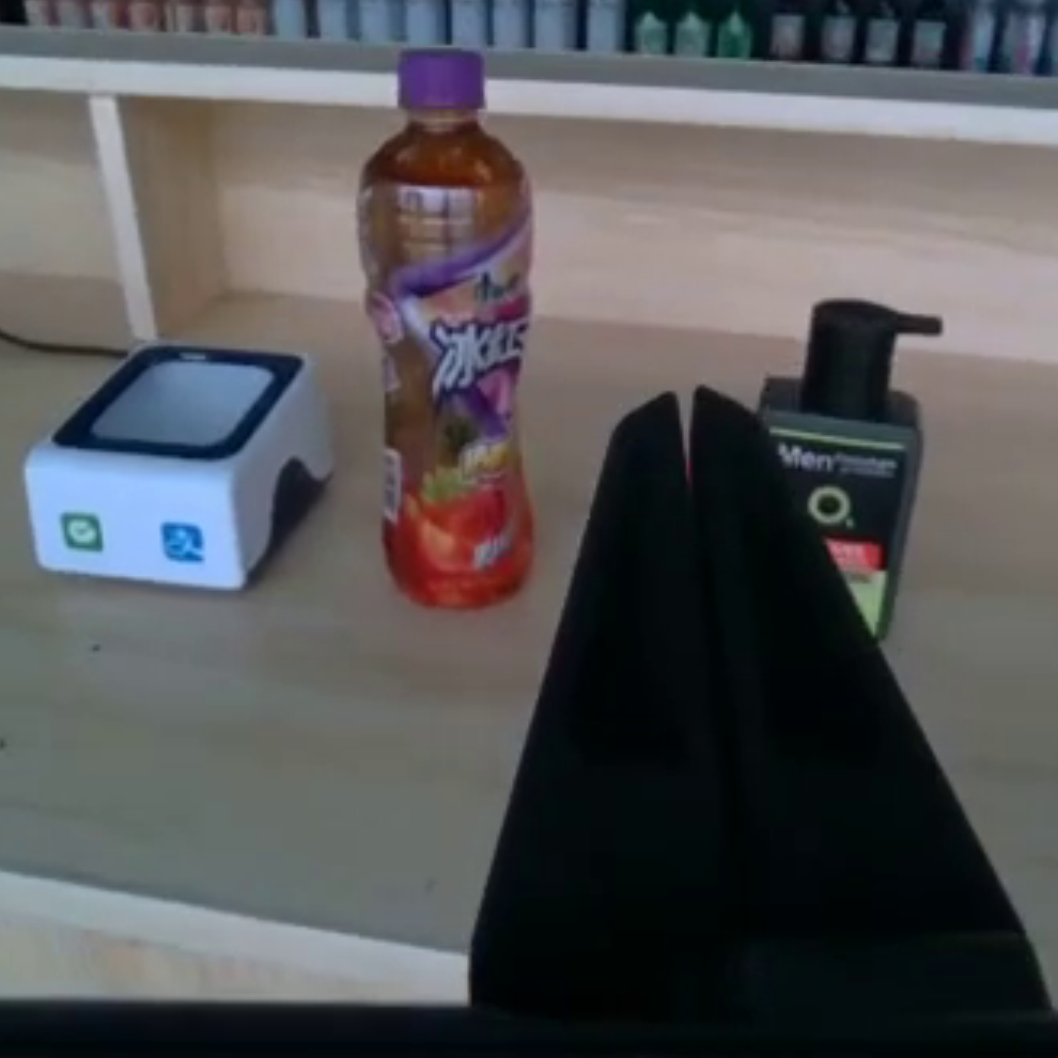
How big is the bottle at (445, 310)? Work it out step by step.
Actual size ≈ 20.2 cm
Edge pixels: (443, 49), (449, 604)
Size in pixels = sqrt((449 - 443)^2 + (604 - 49)^2) = 555 px
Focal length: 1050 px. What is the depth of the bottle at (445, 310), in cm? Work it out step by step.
Distance from the camera = focal length * actual size / size in pixels = 1050 * 20.2 / 555 = 38.2 cm
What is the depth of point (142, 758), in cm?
33.7
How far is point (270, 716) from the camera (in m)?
0.355
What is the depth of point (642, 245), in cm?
66.6
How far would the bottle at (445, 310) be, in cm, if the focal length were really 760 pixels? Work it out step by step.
Distance from the camera = focal length * actual size / size in pixels = 760 * 20.2 / 555 = 27.7 cm
